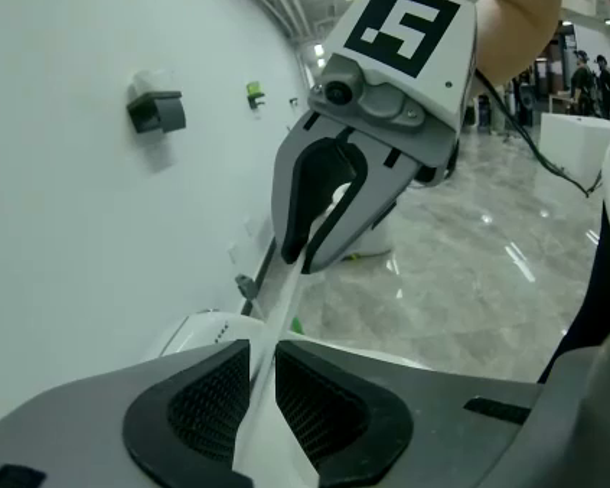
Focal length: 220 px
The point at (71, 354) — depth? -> Around 11.2 in.
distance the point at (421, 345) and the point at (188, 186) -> Around 45.1 in.
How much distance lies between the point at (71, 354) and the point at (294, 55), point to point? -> Around 234.6 in.
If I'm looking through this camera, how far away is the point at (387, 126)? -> Around 5.0 in.
